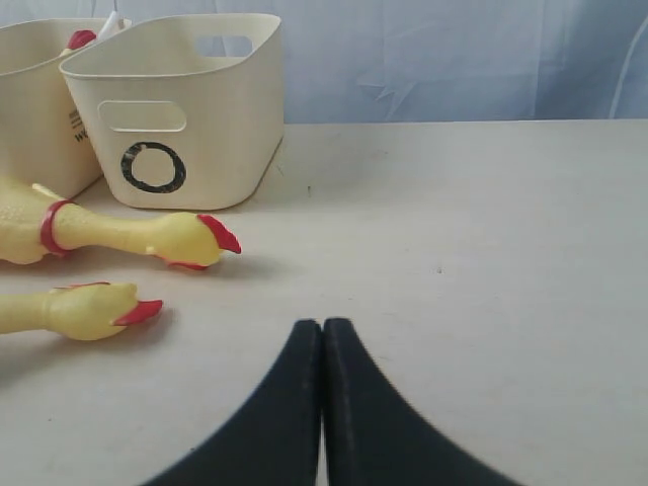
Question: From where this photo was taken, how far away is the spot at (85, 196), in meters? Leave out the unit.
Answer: 0.550

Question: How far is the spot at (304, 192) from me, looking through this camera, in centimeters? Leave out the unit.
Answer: 53.2

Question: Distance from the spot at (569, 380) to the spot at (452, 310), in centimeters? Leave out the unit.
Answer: 8.8

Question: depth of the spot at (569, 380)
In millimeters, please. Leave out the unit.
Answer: 318

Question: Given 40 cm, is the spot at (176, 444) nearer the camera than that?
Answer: Yes.

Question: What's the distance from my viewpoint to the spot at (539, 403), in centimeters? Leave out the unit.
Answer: 30.6

